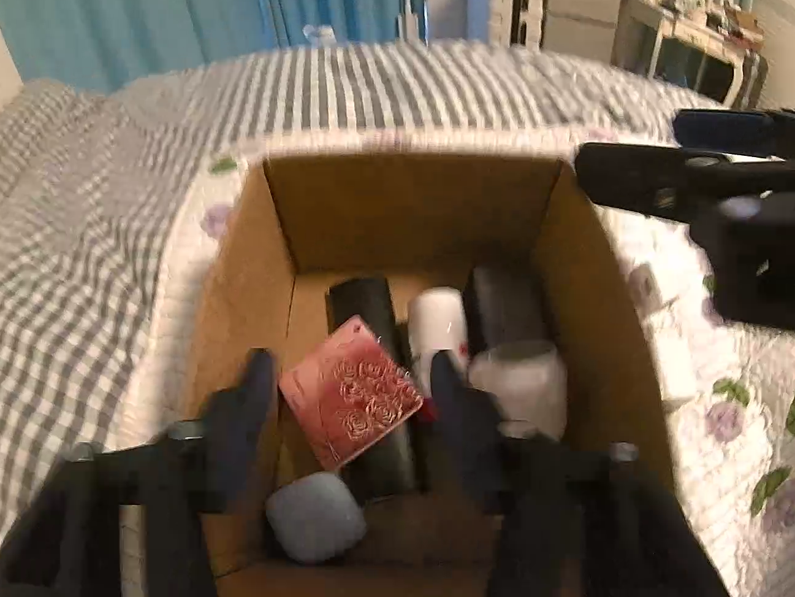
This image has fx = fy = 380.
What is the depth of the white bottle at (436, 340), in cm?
21.9
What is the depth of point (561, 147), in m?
0.304
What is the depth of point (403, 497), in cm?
18.1
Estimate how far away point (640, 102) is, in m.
0.365
